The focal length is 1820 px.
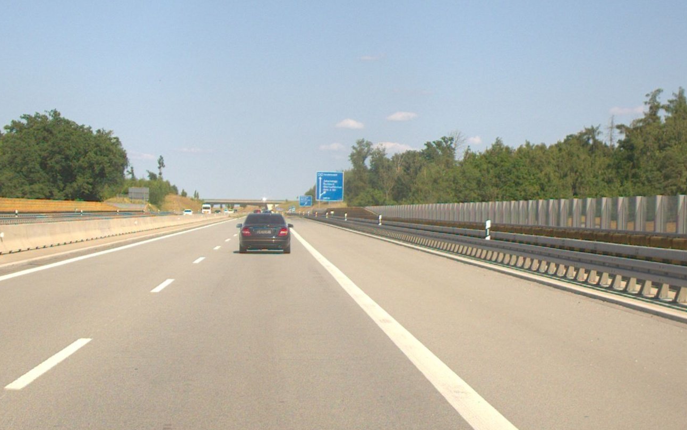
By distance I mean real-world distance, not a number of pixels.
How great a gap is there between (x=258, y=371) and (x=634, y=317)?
976 cm

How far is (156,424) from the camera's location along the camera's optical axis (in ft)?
42.2

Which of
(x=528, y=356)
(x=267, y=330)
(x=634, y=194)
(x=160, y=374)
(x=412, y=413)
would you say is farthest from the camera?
(x=634, y=194)

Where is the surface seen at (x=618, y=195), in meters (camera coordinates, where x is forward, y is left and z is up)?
(42.36, -6.36, 0.46)

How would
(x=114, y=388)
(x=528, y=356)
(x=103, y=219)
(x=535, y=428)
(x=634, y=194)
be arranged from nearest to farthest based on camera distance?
(x=535, y=428)
(x=114, y=388)
(x=528, y=356)
(x=634, y=194)
(x=103, y=219)

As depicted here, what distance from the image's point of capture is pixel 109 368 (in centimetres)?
1732

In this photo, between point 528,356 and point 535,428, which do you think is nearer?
point 535,428

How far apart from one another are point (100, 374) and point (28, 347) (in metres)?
3.22

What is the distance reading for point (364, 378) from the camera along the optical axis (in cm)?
1649

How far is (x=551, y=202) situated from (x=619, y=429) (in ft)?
137

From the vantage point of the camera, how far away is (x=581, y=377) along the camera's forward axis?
16474 mm

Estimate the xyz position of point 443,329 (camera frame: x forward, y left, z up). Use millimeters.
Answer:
(22738, -1243, -1421)

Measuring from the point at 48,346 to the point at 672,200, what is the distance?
63.4 feet

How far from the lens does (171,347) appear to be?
1987cm

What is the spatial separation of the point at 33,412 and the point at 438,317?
40.4ft

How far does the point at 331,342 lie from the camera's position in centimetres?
2057

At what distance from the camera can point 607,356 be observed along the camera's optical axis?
18.8 metres

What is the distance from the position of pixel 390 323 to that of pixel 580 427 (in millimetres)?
11122

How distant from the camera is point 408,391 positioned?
50.1 feet

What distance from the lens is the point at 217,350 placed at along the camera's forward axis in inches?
761

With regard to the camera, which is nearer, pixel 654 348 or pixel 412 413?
pixel 412 413

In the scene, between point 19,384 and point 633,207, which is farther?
point 633,207

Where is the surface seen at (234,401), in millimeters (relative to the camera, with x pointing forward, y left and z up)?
(14473, 864, -1470)
